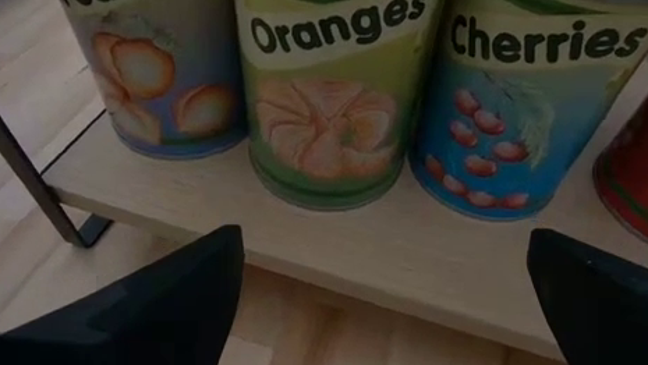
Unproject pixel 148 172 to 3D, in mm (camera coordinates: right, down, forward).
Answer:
(-72, -4, 191)

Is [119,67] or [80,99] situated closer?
[119,67]

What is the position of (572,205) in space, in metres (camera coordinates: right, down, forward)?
(0.108, 0.010, 0.189)

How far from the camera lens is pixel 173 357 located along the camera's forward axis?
7.4 cm

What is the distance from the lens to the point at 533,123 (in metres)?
0.138

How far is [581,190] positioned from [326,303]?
126 millimetres

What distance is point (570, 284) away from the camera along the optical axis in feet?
0.289

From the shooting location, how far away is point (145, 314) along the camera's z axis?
0.217 ft

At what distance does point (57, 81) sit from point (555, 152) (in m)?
0.288

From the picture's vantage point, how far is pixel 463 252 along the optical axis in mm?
172

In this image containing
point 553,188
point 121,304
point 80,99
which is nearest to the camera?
point 121,304

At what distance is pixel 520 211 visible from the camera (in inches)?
6.90

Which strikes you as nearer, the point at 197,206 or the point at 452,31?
the point at 452,31

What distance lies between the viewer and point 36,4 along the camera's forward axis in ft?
1.124

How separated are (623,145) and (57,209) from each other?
24.2 centimetres

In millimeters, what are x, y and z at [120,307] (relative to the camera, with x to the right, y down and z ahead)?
(-29, 18, 67)

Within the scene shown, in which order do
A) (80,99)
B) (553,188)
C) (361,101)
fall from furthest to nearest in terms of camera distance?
(80,99) > (553,188) > (361,101)

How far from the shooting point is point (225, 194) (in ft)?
0.606

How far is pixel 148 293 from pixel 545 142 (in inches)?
5.00

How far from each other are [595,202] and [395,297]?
0.103 m

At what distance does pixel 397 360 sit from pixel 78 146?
0.163 metres

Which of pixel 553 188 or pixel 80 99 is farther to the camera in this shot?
pixel 80 99

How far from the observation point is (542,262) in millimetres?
100
